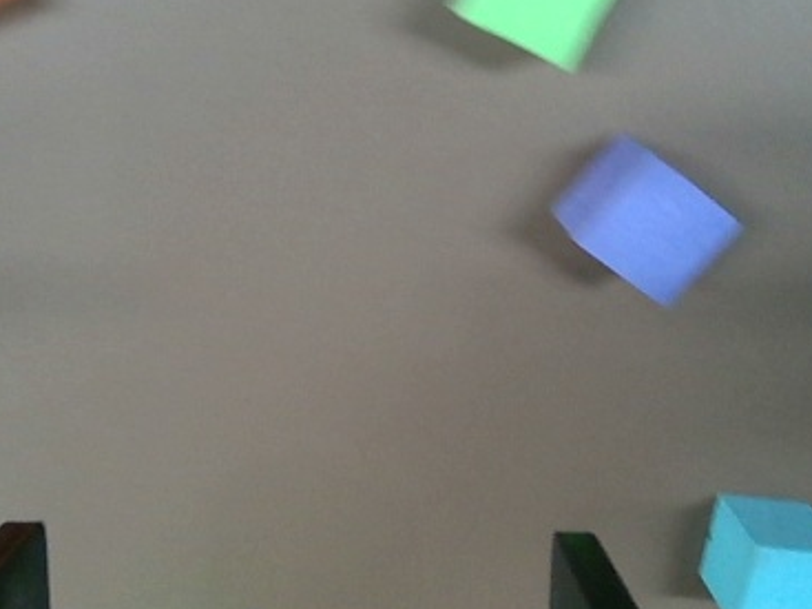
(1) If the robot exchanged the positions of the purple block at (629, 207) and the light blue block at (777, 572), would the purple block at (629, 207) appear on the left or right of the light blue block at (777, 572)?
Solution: right
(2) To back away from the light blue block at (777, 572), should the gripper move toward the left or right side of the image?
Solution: left
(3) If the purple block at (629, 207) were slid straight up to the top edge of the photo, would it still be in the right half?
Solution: yes
